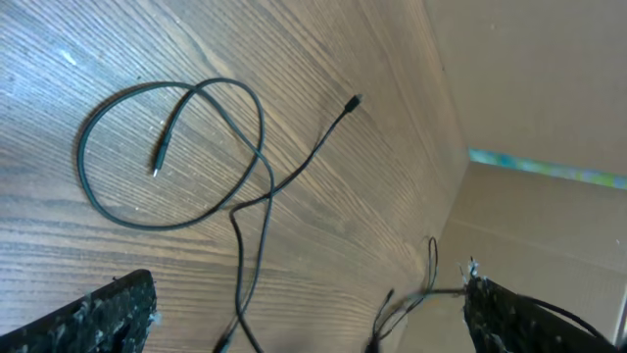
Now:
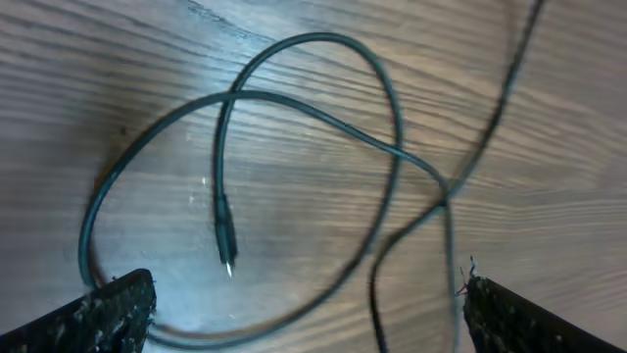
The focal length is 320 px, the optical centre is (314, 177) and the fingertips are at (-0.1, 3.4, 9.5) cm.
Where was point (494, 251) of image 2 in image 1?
[285, 243]
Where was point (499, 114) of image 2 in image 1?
[306, 164]
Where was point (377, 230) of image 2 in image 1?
[231, 196]
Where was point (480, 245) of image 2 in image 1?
[279, 235]
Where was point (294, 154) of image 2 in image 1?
[209, 132]
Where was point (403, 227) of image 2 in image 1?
[244, 201]
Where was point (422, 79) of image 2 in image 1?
[277, 128]
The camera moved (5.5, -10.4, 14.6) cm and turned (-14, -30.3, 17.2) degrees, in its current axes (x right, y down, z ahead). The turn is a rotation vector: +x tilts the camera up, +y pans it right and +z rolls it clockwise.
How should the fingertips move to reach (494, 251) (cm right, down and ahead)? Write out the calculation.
Match in image 1: (285, 243)
Lens distortion: small
Without the rotation = (285, 243) rotated by (14, 30.3, -17.2) degrees = (472, 145)
Parallax in y = 145 - 251 = -106 px
Pixels from centre = 145 - 177 = -32 px
Depth = (focal length · move down - pixels from centre · move ahead) / parallax = (320 · (-10.4) - (-32) · 14.6) / (-106) = (-3328 - (-467.2)) / (-106) = -2860.8 / (-106) = 27.0 cm
Right of the camera ≈ 15.4 cm
Down from the camera ≈ 6.3 cm
From the fingertips = (right, down, depth) - fingertips = (15.4, 6.3, 27.0) - (-0.1, 3.4, 9.5) = (15.5, 2.9, 17.5) cm
Is that point where the fingertips would close? no
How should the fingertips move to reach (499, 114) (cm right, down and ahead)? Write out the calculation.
Match in image 1: (306, 164)
Lens distortion: small
Without the rotation = (306, 164) rotated by (14, 30.3, -17.2) degrees = (474, 49)
Parallax in y = 49 - 114 = -65 px
Pixels from centre = 49 - 177 = -128 px
Depth = (focal length · move down - pixels from centre · move ahead) / parallax = (320 · (-10.4) - (-128) · 14.6) / (-65) = (-3328 - (-1868.8)) / (-65) = -1459.2 / (-65) = 22.4 cm
Right of the camera ≈ 13.1 cm
Down from the camera ≈ -4.5 cm
From the fingertips = (right, down, depth) - fingertips = (13.1, -4.5, 22.4) - (-0.1, 3.4, 9.5) = (13.2, -7.9, 12.9) cm
Is that point where the fingertips would close? no
